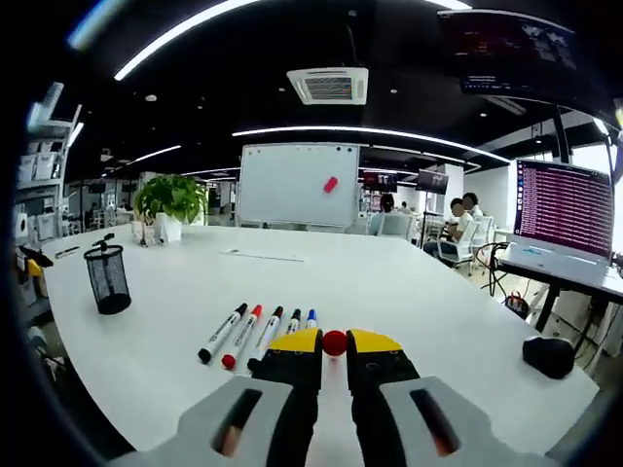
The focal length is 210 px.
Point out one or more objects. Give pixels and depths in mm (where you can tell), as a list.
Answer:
- whiteboard [299, 185]: 1417 mm
- laptop screen [566, 212]

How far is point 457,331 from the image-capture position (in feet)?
0.772

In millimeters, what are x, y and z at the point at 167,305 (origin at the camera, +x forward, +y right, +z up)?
(256, -269, -114)

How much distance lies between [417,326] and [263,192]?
4.645 ft

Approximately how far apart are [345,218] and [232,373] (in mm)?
1309

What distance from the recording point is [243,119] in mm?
3311

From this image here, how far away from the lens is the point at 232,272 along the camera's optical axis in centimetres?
44.6

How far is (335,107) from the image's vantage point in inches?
122.17

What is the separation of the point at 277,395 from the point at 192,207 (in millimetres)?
924

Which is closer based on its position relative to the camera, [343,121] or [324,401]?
[324,401]

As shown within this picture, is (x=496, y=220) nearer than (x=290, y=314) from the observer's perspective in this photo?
No

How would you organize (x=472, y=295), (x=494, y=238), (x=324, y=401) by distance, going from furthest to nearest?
(x=494, y=238) → (x=472, y=295) → (x=324, y=401)

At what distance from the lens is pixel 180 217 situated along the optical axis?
0.702 m

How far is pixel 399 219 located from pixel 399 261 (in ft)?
6.491

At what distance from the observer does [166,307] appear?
24.6 centimetres

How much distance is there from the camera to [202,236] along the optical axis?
0.866 metres

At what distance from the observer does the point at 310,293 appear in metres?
0.377

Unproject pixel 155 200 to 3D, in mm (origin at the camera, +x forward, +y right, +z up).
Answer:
(581, -667, 143)
